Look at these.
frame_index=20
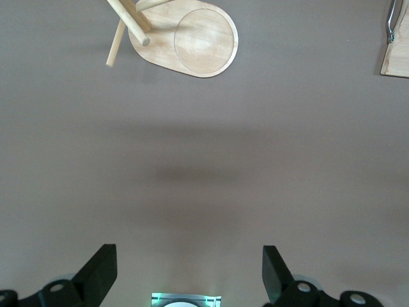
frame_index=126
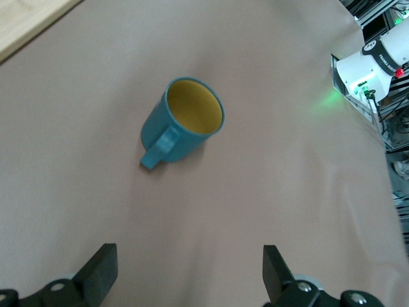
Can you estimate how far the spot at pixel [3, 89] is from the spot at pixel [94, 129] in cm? 10.2
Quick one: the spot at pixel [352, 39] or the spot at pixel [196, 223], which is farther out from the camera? spot at pixel [352, 39]
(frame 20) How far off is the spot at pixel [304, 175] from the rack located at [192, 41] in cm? 39.0
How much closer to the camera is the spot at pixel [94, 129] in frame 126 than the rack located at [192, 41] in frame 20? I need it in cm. 17.2
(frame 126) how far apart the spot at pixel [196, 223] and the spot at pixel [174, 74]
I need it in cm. 25.6
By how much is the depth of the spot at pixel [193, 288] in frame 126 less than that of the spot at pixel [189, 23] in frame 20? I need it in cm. 17.1
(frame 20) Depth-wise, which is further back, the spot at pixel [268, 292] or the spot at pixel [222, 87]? spot at pixel [222, 87]
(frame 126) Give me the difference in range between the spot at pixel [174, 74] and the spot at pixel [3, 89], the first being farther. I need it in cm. 15.5
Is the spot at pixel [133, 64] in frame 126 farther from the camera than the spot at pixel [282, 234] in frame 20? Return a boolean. False
